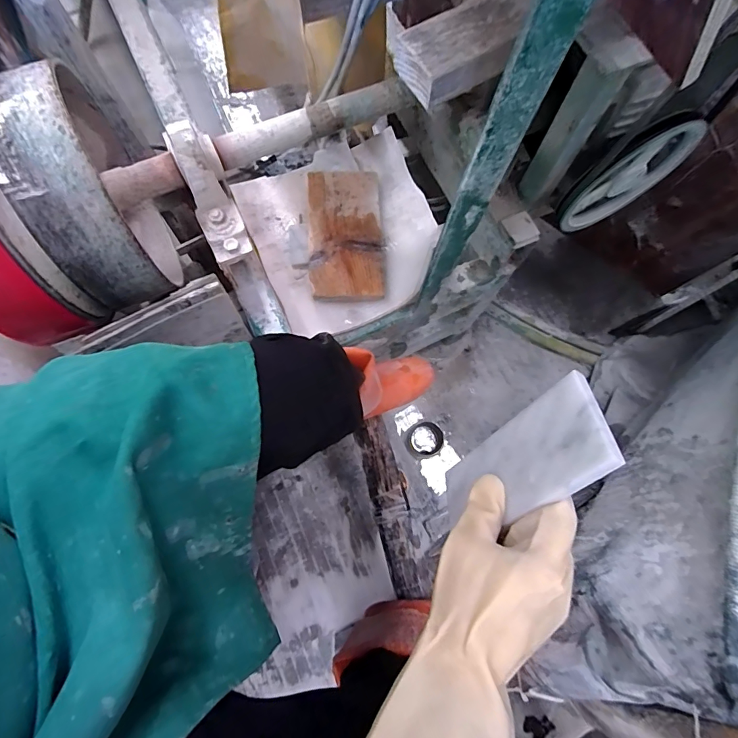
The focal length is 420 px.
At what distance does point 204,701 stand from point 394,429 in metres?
0.793

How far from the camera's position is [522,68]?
0.311 m

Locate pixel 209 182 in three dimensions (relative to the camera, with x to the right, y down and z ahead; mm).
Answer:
(-191, -224, 507)

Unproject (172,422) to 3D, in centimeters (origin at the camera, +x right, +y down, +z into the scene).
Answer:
(-14.4, 3.9, 31.0)

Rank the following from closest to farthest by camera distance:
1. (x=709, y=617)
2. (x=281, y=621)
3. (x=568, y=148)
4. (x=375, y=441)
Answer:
1. (x=709, y=617)
2. (x=568, y=148)
3. (x=375, y=441)
4. (x=281, y=621)

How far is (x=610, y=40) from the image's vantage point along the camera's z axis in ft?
1.503

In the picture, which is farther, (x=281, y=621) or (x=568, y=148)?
(x=281, y=621)

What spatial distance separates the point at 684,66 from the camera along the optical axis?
37.6 cm

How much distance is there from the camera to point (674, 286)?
3.633 ft

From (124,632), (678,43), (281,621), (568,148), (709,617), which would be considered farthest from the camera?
(281,621)

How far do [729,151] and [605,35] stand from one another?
19.83 inches

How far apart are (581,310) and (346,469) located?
0.770 m

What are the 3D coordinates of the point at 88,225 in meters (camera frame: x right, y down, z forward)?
(-0.275, -0.141, 0.415)

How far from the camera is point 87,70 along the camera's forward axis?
70.8cm

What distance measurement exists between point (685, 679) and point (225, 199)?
725 mm

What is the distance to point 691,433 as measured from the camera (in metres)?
0.615

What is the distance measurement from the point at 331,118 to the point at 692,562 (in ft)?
2.296

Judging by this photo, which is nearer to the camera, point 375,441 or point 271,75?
point 375,441

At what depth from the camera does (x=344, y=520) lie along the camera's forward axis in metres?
1.002

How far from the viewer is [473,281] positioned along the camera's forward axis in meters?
0.753

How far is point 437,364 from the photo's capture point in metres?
1.113

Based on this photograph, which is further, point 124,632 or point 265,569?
point 265,569

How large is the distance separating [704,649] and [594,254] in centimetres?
101.8
